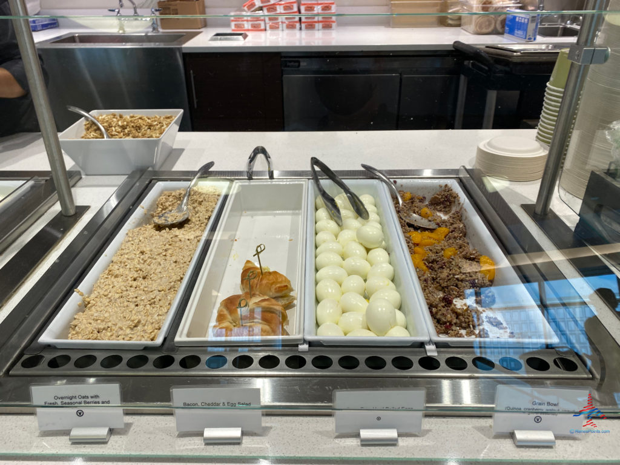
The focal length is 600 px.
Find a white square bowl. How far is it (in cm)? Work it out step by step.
Pixel: (119, 148)
Endpoints: (65, 152), (176, 135)
Apparent size = √((176 - 65)² + (152 - 135)²) = 112 px
Actual size ≈ 24.5 cm
Distance from the camera = focal length × actual size / apparent size = 600 × 24.5 / 112 = 131.2 cm
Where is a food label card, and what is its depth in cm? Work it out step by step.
Pixel: (539, 408)
Endpoints: (495, 410), (583, 408)
Apparent size = √((583 - 495)² + (410 - 408)²) = 88 px
Actual size ≈ 11.1 cm
Distance from the camera = focal length × actual size / apparent size = 600 × 11.1 / 88 = 75.7 cm
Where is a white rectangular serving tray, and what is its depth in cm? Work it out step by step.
Pixel: (105, 258)
Endpoints: (65, 347), (209, 180)
Apparent size = √((209 - 65)² + (347 - 180)²) = 221 px
Actual size ≈ 34.6 cm
Distance from the camera = focal length × actual size / apparent size = 600 × 34.6 / 221 = 93.9 cm
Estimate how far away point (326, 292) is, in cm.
90.9
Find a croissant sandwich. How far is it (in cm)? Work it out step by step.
Pixel: (250, 316)
Endpoints: (215, 317), (287, 316)
Apparent size = √((287 - 215)² + (317 - 316)²) = 72 px
Actual size ≈ 10.2 cm
Distance from the camera = focal length × actual size / apparent size = 600 × 10.2 / 72 = 85.0 cm
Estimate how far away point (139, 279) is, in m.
0.970
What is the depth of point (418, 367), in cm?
79.9
